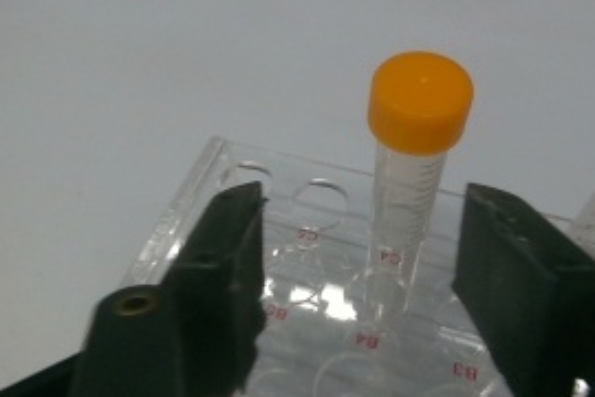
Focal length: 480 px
Input: Quick one: is the orange cap seen at (424, 87) under 0.35 inches wide? Write 1 for yes and 0 for no.
Output: 0
Input: In this picture, how far from the camera is the orange cap seen at (424, 87)? A rough figure will do.
Output: 4 inches.
